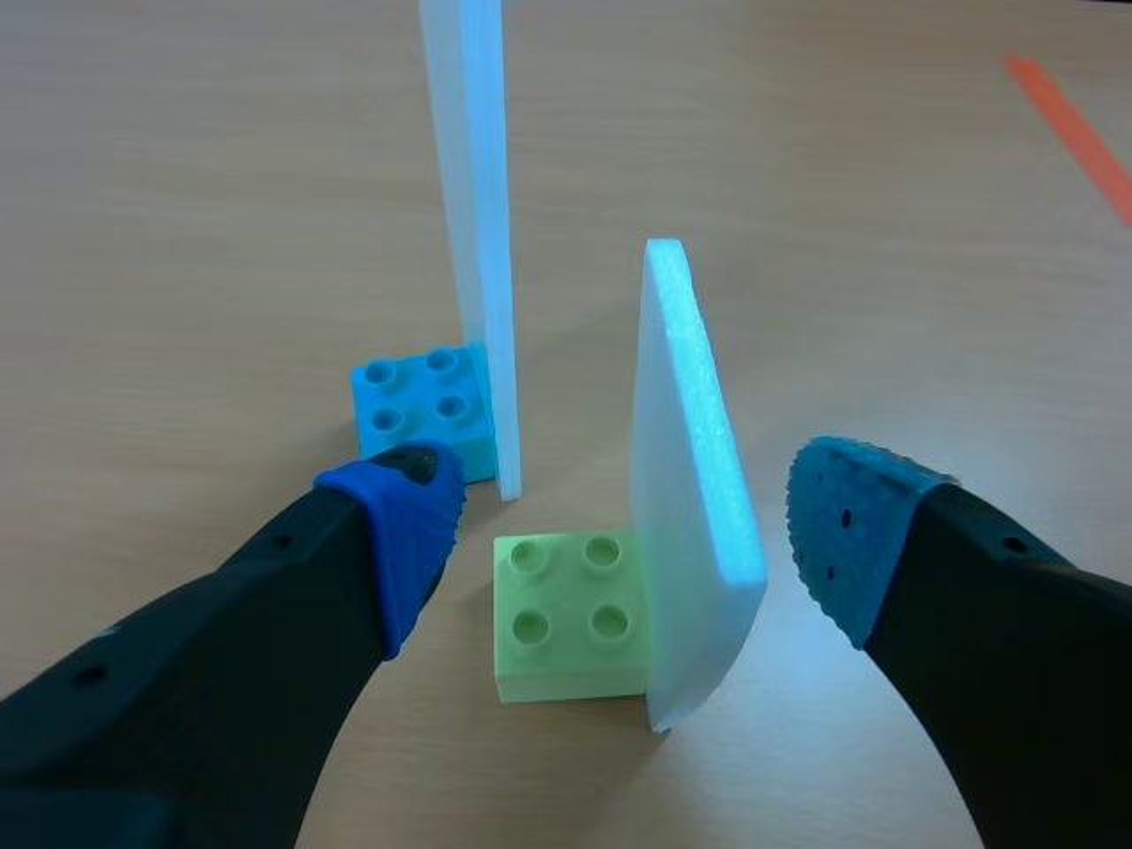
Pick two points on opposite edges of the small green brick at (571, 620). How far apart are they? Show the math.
Actual size: about 3.4 cm
Opposite edges: (569, 534), (574, 698)
Apparent size = sqrt((574 - 569)^2 + (698 - 534)^2) = 164 px
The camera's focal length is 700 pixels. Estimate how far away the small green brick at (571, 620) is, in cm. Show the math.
Distance = focal length * actual size / apparent size = 700 * 3.4 / 164 = 14.5 cm
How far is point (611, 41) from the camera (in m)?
0.343
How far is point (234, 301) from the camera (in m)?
0.222
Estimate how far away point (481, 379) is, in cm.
16.0
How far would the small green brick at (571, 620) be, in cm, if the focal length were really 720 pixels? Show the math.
Distance = focal length * actual size / apparent size = 720 * 3.4 / 164 = 14.9 cm
